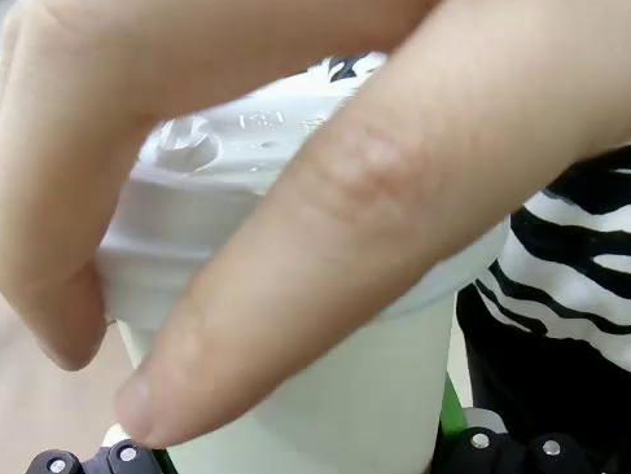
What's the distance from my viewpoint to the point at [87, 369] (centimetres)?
About 37.4 centimetres.
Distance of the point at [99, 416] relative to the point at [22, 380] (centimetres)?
Straight line: 12.2 centimetres.
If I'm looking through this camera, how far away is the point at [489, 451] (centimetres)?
It's 10.1 centimetres away.
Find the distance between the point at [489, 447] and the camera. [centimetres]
That's 10.3 centimetres.
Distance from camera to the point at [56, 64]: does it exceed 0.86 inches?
yep
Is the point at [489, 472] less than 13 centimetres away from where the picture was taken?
yep
